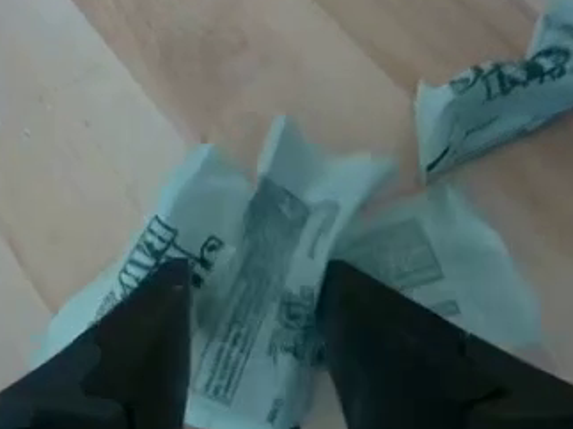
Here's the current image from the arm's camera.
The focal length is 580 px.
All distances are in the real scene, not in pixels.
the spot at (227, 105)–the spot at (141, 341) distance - 0.07 m.
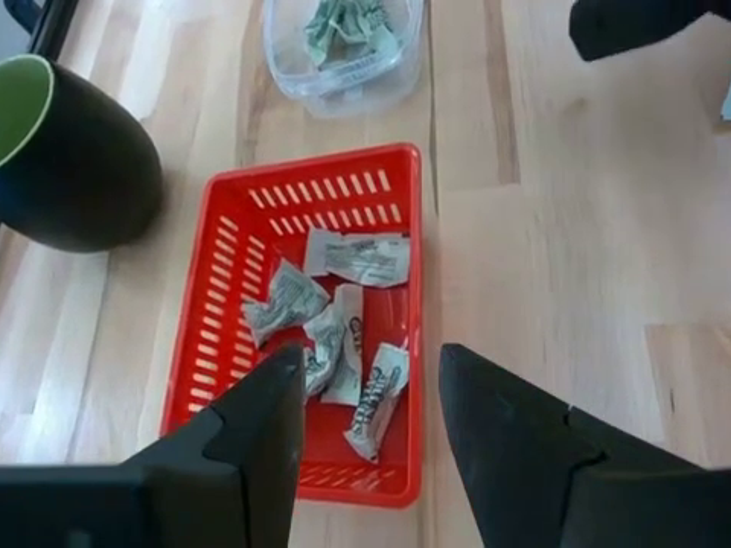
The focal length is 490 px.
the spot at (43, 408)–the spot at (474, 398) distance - 0.32 m.
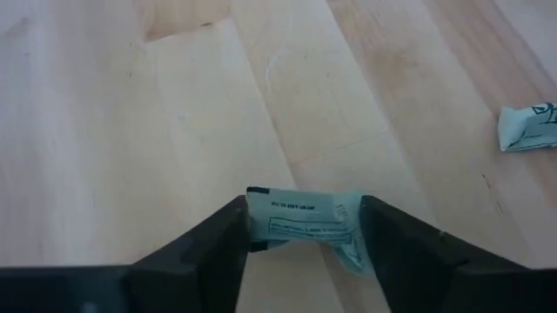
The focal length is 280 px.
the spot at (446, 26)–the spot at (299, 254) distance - 0.12 m.
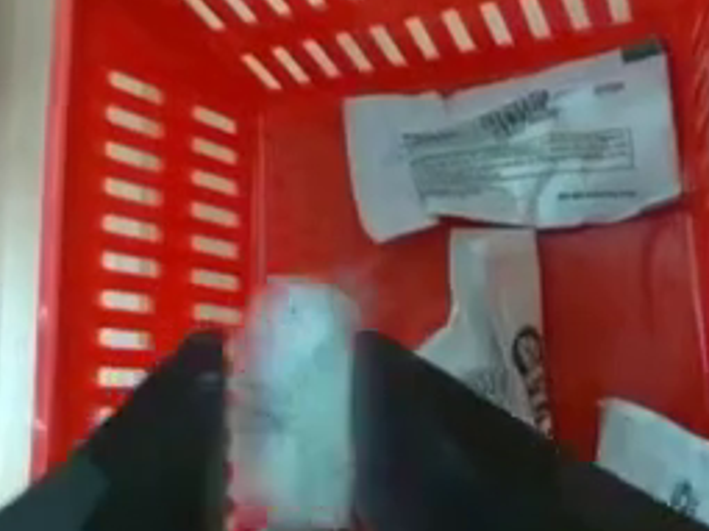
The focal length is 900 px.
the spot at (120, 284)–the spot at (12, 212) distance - 0.08 m.
